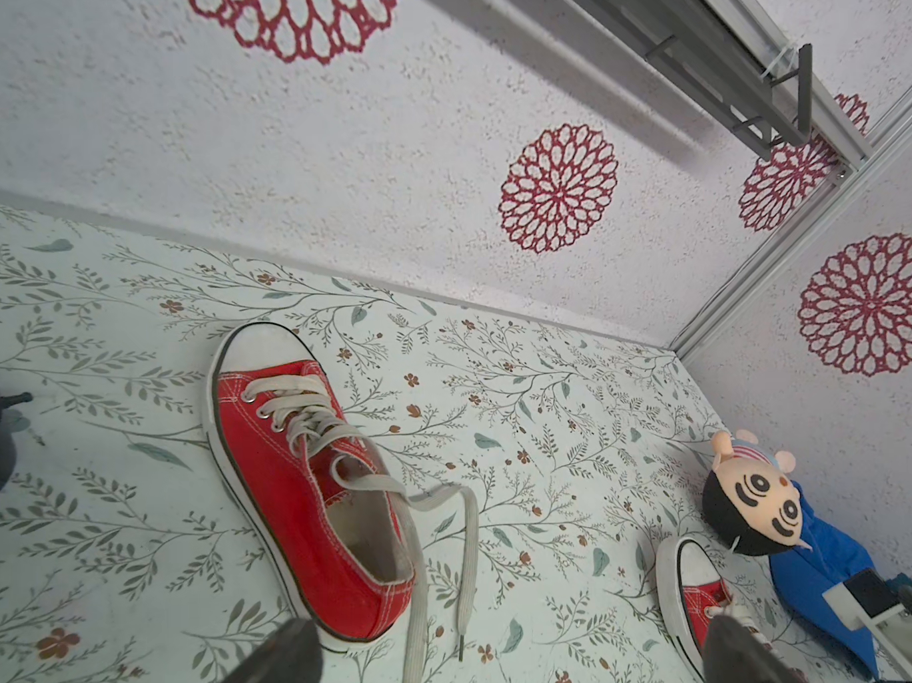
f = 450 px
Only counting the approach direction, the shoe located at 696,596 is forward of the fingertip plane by 244 mm.
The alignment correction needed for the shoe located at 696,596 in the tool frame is 173 mm right and 286 mm down.
